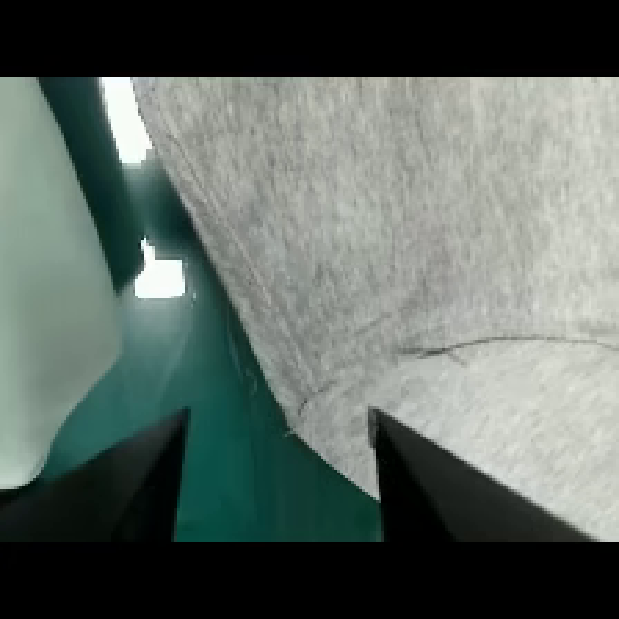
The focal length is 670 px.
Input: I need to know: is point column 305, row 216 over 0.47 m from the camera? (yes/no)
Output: no
